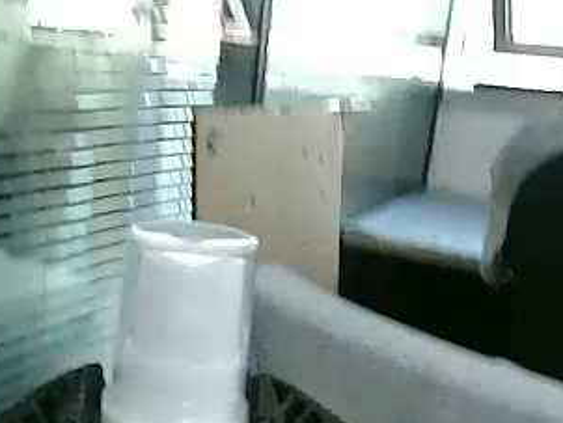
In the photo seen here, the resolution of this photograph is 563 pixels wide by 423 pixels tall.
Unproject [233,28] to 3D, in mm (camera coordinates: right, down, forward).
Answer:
(-68, -257, 1203)

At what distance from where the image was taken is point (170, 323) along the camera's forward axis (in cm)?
12.5

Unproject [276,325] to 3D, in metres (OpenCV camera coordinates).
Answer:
(-0.003, 0.074, 0.543)

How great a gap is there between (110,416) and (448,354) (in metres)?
0.408

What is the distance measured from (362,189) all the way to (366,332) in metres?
1.206

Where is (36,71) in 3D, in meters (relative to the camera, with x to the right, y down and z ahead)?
(-0.262, -0.150, 0.891)

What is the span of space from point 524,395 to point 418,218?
137.6 centimetres

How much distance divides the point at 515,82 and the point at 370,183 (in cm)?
55.3

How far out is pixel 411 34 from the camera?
1.790m

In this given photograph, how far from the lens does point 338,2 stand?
4.822ft

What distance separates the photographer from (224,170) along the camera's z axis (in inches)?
39.53

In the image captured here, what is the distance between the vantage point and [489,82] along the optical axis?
211.0 cm

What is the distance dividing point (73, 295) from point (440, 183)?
136.4 centimetres

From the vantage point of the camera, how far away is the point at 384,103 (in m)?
1.736

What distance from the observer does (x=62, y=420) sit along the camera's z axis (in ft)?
0.364

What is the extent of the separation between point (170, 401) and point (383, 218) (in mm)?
1692

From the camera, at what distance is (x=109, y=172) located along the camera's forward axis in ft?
3.349

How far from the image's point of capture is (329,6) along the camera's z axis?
4.719 feet
